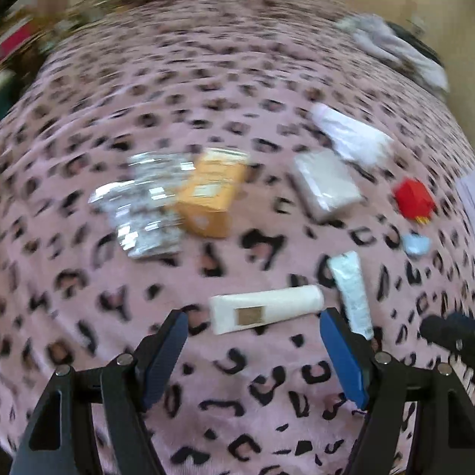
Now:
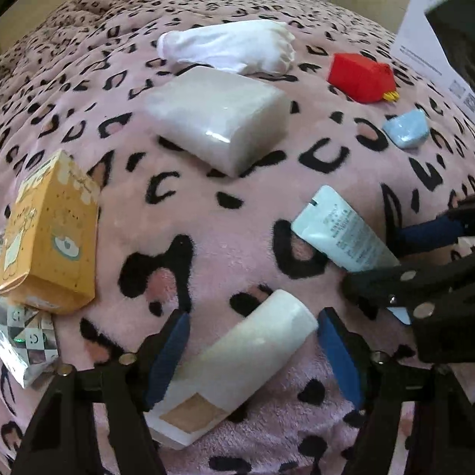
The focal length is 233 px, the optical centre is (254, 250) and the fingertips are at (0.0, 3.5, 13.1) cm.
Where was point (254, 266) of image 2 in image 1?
[305, 267]
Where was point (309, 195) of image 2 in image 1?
[344, 251]
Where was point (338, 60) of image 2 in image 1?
[404, 183]
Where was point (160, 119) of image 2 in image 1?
[298, 169]
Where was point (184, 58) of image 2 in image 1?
[322, 127]
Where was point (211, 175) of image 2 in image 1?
[306, 215]
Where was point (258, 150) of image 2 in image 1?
[332, 216]
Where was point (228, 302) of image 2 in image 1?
[286, 275]
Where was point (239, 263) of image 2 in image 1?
[300, 262]
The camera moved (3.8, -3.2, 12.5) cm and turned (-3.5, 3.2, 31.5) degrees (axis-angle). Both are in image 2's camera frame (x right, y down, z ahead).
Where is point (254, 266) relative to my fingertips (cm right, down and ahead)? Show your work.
Same point in image 1: (305, 267)
Lens distortion: small
Without the rotation = (305, 267) rotated by (3.5, -3.2, -31.5) degrees = (290, 228)
Disparity in y = 228 - 266 = -38 px
Pixels from centre = 228 - 250 = -22 px
Depth = (focal length * move down - pixels from centre * move ahead) / disparity = (233 * (-3.2) - (-22) * 12.5) / (-38) = (-745.6 - (-275)) / (-38) = -470.6 / (-38) = 12.4 cm
Right of the camera = (x - centre x) * depth / focal length = (254 - 254) * 12.4 / 233 = 0.0 cm
Down from the camera = (y - centre y) * depth / focal length = (266 - 250) * 12.4 / 233 = 0.9 cm
From the fingertips = (right, down, depth) - fingertips = (0.0, 0.9, 12.4) - (0.0, 3.5, 13.1) = (0.0, -2.6, -0.7) cm
Between the fingers? no
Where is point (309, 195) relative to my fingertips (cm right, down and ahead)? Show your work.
Same point in image 1: (344, 251)
Lens distortion: small
Without the rotation = (344, 251) rotated by (3.5, -3.2, -31.5) degrees = (314, 194)
Disparity in x = 314 - 309 = 5 px, too small to triangulate
Depth by eye ~ 13.1 cm
Right of the camera ~ 3.2 cm
Down from the camera ~ -3.2 cm
From the fingertips = (right, down, depth) - fingertips = (3.2, -3.2, 13.1) - (0.0, 3.5, 13.1) = (3.2, -6.7, 0.0) cm
Between the fingers? no
